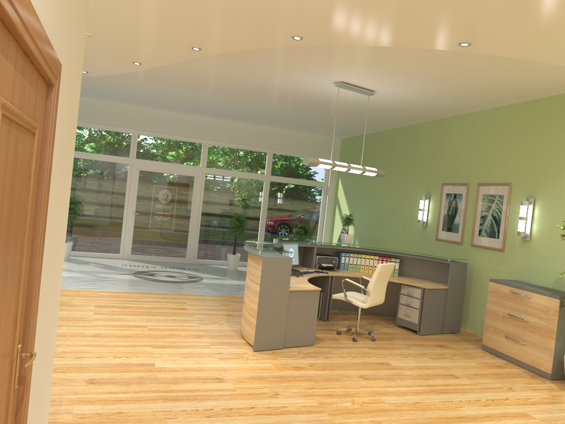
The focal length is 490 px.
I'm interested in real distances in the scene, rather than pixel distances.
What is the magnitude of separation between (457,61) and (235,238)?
707 cm

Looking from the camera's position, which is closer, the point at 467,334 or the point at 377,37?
the point at 377,37

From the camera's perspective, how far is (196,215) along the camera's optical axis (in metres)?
11.8

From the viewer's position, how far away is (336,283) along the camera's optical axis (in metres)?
8.16

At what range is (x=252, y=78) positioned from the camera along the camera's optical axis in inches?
288

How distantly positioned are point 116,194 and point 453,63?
8.15 m

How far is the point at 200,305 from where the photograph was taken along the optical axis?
24.5 ft

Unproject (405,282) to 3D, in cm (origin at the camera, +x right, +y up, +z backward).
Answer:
(183, -105, -726)

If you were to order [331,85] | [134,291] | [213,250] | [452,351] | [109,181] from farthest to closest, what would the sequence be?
[213,250] > [109,181] > [134,291] > [331,85] > [452,351]

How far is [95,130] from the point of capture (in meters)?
11.0

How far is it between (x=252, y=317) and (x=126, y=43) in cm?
352

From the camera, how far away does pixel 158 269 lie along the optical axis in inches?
412

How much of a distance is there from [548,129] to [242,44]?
4.24 metres

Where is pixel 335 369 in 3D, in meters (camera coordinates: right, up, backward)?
(0.56, -1.67, -5.21)

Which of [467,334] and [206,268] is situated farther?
[206,268]

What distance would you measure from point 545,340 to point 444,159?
3.76 m

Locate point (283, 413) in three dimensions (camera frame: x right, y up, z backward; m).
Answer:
(0.01, -1.64, -3.98)

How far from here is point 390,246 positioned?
9.99m

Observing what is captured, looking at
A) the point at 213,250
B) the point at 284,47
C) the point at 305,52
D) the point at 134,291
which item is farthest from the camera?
the point at 213,250

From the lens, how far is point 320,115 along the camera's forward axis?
9.70 meters

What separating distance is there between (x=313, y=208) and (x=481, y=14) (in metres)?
9.06

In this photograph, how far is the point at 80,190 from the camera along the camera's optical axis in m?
11.0
